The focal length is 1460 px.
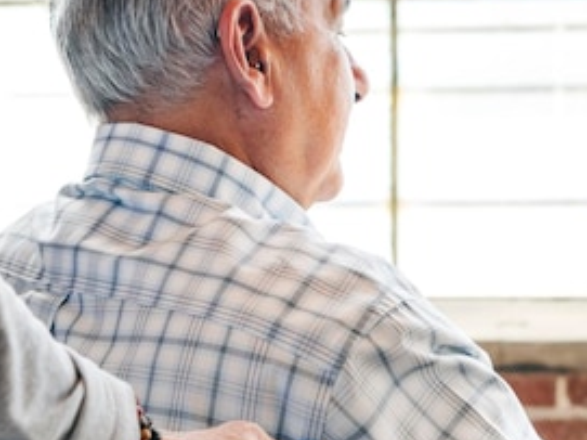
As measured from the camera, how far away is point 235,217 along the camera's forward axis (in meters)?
1.45

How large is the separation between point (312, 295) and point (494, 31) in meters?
1.99

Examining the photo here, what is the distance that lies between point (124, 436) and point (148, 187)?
63 centimetres

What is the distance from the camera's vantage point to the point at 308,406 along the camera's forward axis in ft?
4.20

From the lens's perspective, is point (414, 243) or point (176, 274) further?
point (414, 243)

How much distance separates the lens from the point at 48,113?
10.7 ft

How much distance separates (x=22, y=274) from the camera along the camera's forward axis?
152cm

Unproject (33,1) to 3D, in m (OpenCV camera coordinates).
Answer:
(-0.58, -0.49, 3.25)

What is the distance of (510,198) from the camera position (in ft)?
10.6

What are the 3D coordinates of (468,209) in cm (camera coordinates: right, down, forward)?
(38, -2, 325)

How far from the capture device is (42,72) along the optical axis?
325 centimetres

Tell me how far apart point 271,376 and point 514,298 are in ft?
6.68

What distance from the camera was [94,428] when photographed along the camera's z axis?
88cm

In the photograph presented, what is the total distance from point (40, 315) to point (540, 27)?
1.98 m

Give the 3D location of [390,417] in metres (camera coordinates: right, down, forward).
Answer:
(0.08, 0.17, 1.28)

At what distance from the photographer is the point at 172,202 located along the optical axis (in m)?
1.48

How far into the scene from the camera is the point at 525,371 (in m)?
2.97

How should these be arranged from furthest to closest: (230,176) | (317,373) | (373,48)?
(373,48)
(230,176)
(317,373)

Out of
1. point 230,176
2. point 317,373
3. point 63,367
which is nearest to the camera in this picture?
point 63,367

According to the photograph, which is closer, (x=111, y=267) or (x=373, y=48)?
(x=111, y=267)

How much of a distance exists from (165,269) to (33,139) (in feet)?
6.27

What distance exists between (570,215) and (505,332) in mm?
369

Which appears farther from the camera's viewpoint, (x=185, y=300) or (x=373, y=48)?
(x=373, y=48)
